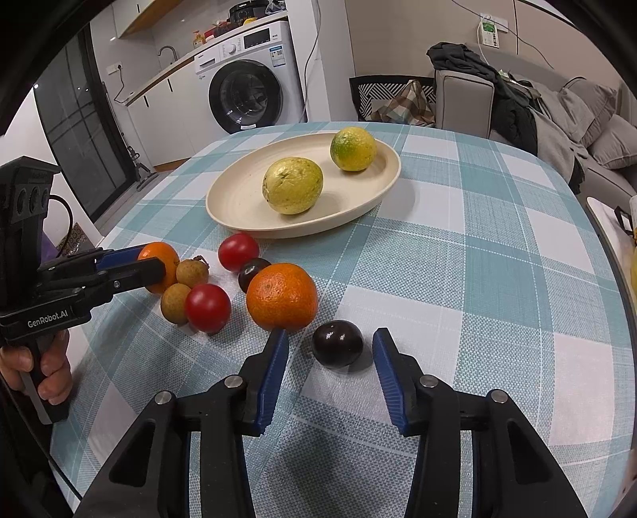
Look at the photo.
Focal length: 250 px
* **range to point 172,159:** 64.6 in
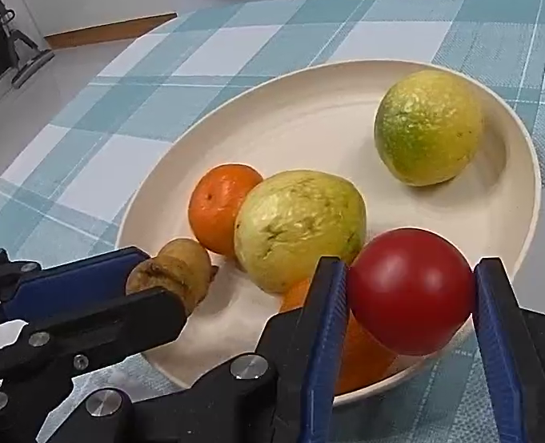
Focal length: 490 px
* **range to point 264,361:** 3.4 in
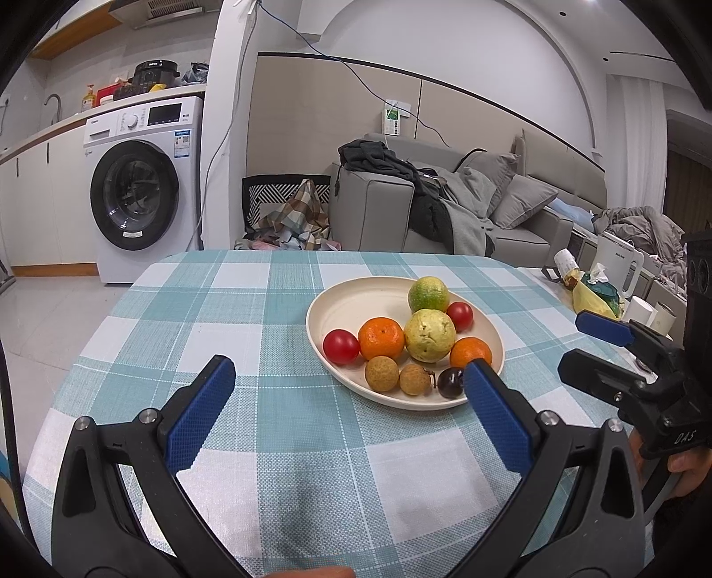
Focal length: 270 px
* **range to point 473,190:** 48.0 in
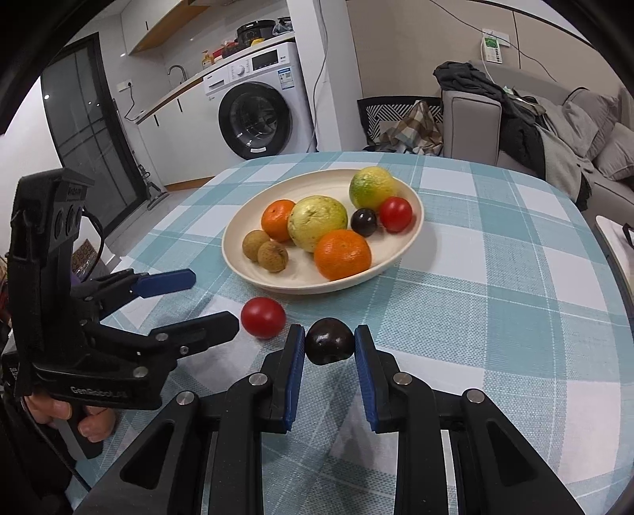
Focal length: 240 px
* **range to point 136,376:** 2.8 in
